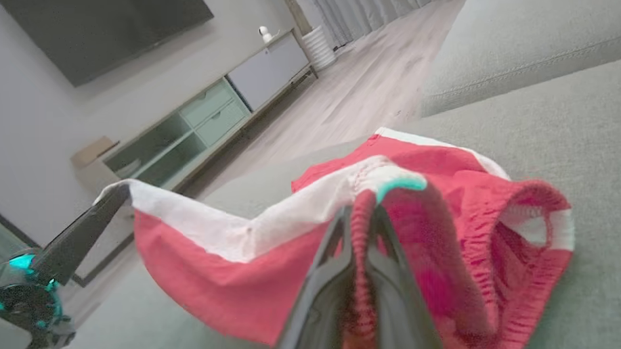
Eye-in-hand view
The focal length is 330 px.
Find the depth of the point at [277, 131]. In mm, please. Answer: About 2406 mm
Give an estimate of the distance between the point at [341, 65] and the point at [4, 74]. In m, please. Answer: About 2.278 m
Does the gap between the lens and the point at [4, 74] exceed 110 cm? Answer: Yes
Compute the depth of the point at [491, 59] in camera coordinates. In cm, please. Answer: About 49.2 cm
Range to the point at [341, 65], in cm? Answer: About 311.0 cm
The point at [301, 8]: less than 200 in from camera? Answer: Yes
